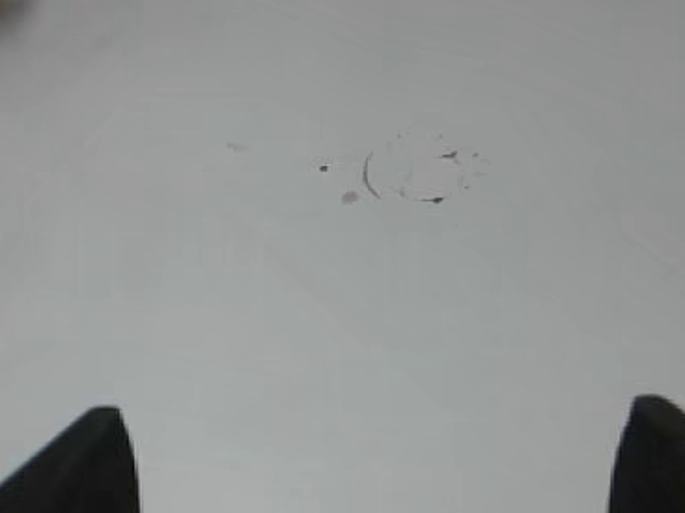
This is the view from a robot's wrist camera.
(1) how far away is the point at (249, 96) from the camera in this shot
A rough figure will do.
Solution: roughly 49 cm
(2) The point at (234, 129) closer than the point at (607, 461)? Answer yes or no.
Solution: no
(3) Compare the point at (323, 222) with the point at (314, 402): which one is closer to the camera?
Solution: the point at (314, 402)
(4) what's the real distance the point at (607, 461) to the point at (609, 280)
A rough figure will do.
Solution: roughly 8 cm
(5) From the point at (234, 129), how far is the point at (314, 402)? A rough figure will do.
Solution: roughly 17 cm
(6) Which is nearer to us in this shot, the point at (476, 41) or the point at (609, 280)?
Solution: the point at (609, 280)
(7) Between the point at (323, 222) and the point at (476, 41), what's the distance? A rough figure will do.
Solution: roughly 14 cm
